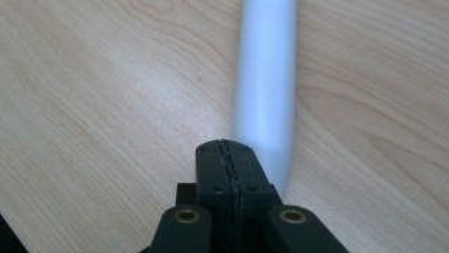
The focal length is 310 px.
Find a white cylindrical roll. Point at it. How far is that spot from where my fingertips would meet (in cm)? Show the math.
Where the fingertips would meet: at (219, 169), depth ≈ 11.2 cm
White cylindrical roll: at (263, 119), depth ≈ 12.6 cm
Forward = object depth - fingertip depth = 12.6 - 11.2 = 1.4 cm
Right of the fingertips ≈ 1.9 cm
Down from the fingertips ≈ -1.9 cm
Straight-line distance = √(forward² + right² + down²) = √(1.4² + 1.9² + (-1.9)²) = 3.0 cm
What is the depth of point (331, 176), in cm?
12.6
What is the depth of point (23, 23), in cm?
18.4
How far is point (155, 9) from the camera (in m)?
0.173
